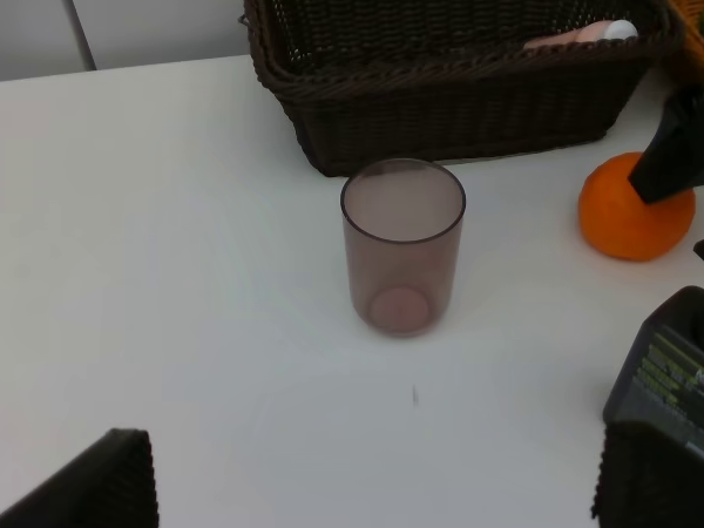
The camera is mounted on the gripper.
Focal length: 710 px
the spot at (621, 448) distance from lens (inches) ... 4.2
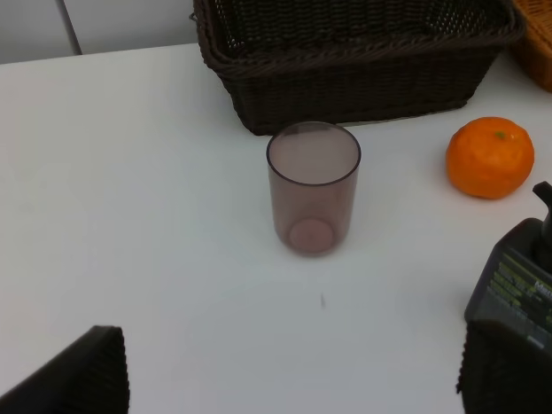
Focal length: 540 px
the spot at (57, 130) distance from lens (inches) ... 22.5
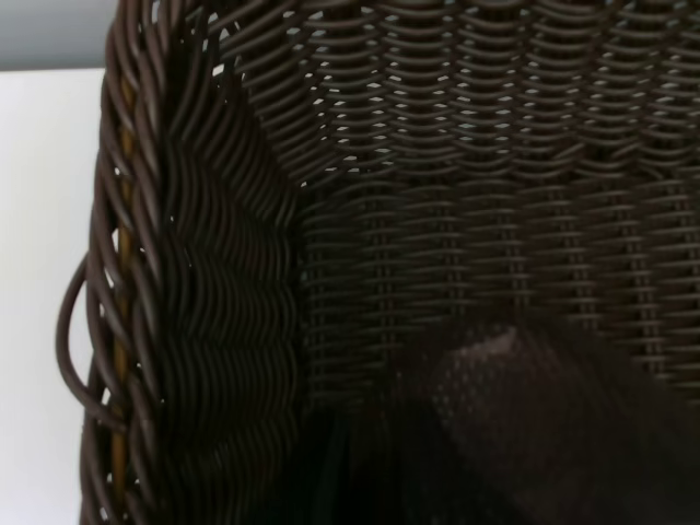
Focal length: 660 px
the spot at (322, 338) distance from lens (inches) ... 9.3
